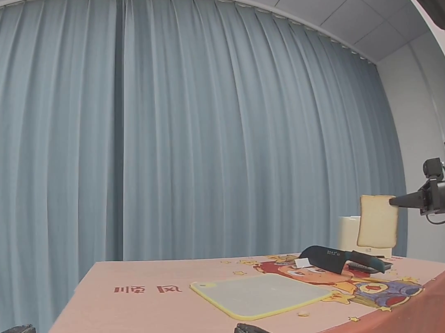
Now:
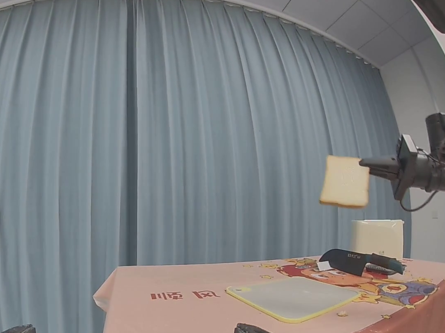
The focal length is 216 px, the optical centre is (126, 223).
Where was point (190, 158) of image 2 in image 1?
[177, 155]
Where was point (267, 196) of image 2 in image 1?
[256, 192]
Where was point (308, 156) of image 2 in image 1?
[299, 152]
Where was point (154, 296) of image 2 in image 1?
[117, 289]
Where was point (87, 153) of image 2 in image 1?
[74, 151]
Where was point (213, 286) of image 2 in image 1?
[178, 281]
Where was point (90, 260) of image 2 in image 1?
[78, 256]
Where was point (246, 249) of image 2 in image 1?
[233, 246]
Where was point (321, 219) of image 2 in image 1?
[312, 216]
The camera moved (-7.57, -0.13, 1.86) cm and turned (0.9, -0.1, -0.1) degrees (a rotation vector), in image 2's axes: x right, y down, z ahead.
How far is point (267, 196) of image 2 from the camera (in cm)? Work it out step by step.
Same point in image 1: (256, 192)
Lens distortion: too large to triangulate
Depth ≈ 126.3 cm
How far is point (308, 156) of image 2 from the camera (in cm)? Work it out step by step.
Same point in image 1: (299, 152)
Lens distortion: too large to triangulate
Depth ≈ 125.8 cm
